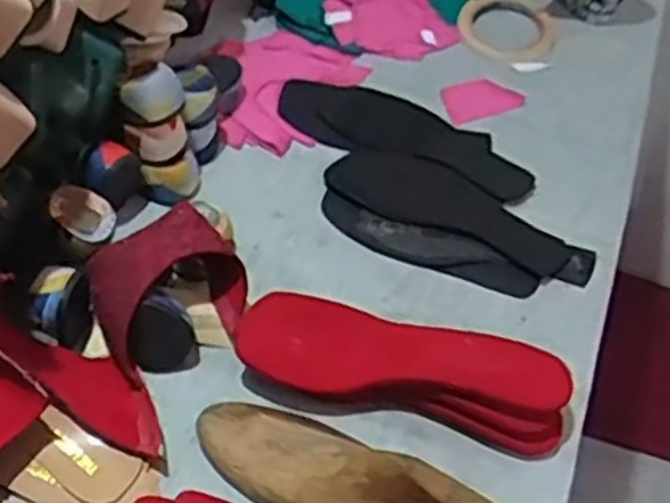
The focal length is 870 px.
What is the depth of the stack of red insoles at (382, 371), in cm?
65.6
